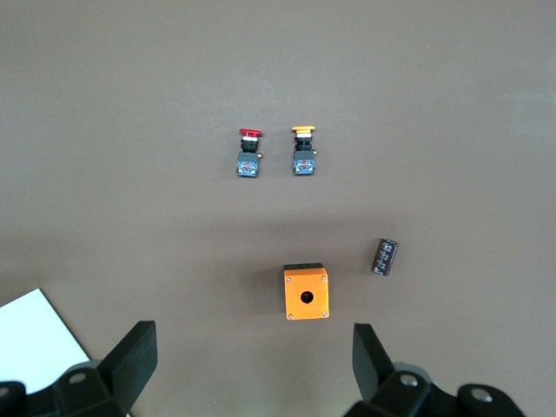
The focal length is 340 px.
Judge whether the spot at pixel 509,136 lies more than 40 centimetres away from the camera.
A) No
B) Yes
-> B
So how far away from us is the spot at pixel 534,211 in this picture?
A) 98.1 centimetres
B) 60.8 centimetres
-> B
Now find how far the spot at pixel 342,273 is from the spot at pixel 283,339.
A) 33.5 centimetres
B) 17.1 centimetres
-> B
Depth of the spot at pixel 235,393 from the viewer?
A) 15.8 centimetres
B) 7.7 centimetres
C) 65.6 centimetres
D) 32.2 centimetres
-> C
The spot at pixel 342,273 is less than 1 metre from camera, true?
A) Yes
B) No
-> A
